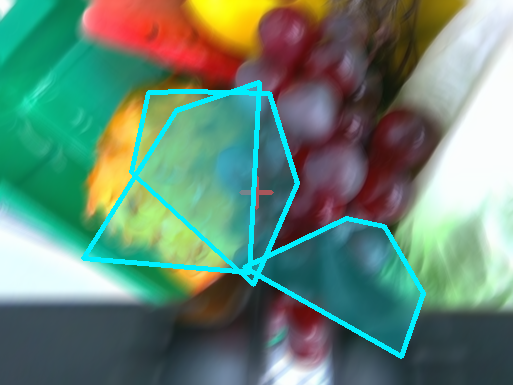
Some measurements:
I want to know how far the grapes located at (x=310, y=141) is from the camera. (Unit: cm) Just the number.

10.9

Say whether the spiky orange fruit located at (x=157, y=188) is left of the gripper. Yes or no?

yes

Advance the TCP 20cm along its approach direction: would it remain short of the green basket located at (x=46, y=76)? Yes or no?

no

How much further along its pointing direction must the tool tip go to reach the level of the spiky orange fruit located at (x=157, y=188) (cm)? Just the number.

2.0

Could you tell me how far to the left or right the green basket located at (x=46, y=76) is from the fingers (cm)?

left by 15.9

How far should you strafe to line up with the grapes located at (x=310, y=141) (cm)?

right by 0.4

